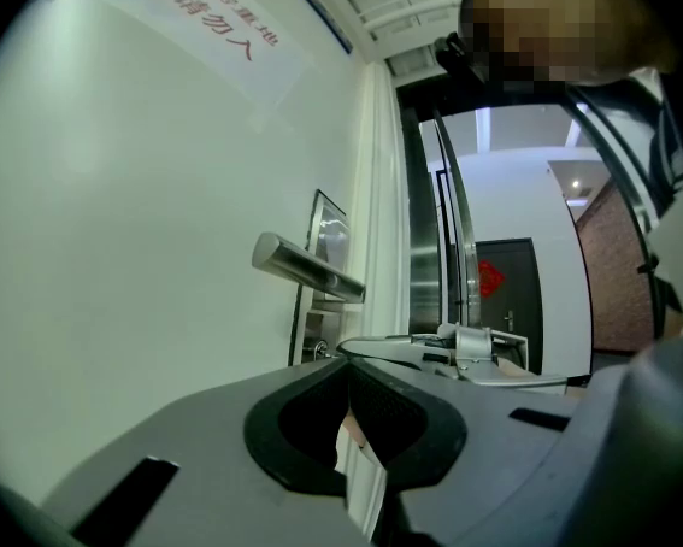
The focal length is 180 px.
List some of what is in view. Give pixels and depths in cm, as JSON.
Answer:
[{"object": "lever handle", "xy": [307, 269], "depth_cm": 11.4}]

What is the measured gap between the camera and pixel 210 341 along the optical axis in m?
0.113

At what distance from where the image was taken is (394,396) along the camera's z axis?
69mm

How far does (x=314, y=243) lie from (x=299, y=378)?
158 millimetres

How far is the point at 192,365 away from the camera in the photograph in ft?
0.326

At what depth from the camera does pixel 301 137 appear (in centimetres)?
20.1

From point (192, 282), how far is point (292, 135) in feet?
0.649

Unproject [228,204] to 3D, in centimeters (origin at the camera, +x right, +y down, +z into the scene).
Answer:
(-9.3, -5.7, 13.0)

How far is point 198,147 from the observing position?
10.2 centimetres

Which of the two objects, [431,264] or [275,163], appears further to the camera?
[431,264]

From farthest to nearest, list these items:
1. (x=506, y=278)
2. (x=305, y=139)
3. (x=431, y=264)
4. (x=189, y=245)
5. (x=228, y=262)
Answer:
1. (x=506, y=278)
2. (x=431, y=264)
3. (x=305, y=139)
4. (x=228, y=262)
5. (x=189, y=245)

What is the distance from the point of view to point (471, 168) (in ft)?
7.700

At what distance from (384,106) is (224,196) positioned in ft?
1.867

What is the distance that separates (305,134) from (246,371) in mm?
283

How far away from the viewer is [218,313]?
12.1cm

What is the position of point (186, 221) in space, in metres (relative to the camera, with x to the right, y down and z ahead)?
(-0.109, -0.037, 0.102)

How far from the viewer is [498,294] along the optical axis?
2.062 metres

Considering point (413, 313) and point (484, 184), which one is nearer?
point (413, 313)
